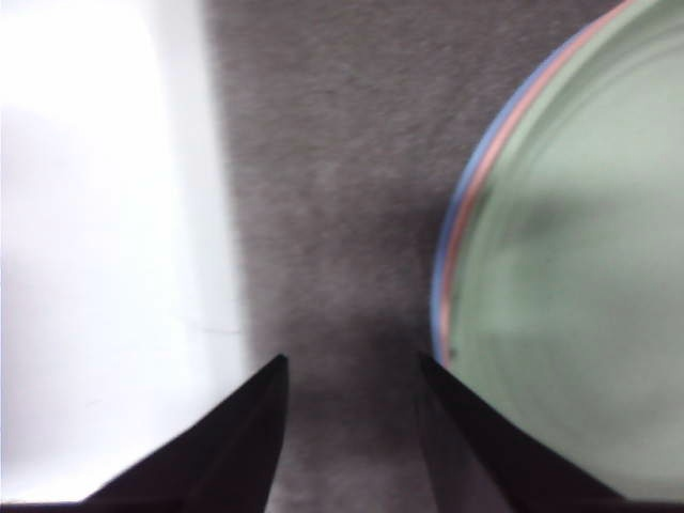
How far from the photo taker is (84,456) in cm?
17.9

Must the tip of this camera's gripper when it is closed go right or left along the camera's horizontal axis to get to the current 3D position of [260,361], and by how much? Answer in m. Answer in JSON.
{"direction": "left", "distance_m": 0.034}

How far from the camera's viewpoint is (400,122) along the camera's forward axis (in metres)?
0.162

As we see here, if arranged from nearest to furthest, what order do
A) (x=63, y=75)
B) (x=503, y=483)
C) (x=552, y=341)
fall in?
(x=503, y=483)
(x=63, y=75)
(x=552, y=341)

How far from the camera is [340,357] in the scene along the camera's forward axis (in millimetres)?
179

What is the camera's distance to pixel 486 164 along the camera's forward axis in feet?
0.535

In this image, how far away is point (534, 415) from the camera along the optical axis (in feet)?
0.584

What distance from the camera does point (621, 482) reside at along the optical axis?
18.7 cm

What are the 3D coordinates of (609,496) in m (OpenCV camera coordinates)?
(0.035, 0.033, 0.066)

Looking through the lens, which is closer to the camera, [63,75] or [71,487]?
[63,75]

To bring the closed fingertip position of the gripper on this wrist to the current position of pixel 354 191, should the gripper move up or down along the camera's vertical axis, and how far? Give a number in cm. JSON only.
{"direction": "up", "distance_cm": 5.1}

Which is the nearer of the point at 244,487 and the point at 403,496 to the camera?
the point at 244,487

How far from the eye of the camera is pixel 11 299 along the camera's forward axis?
0.163 metres

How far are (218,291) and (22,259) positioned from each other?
2.52 inches

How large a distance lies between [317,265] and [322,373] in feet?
0.137

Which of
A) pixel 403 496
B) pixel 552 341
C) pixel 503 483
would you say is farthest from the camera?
pixel 403 496

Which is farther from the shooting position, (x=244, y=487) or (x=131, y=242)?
(x=131, y=242)

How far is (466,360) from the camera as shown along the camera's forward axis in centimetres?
17.1

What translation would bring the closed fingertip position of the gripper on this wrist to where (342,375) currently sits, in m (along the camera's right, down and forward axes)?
(-0.004, 0.016, 0.058)

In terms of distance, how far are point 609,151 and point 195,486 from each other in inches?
6.30

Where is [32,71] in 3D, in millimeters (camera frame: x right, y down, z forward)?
(-97, -56, 148)

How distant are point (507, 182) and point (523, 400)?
79 millimetres

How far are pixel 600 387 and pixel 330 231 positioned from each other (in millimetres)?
116

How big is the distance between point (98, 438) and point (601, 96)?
8.40 inches

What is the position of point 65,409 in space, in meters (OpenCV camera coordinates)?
(-0.102, 0.056, 0.174)

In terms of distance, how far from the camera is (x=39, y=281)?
0.163m

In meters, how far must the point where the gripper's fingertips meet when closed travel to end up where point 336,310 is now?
0.053
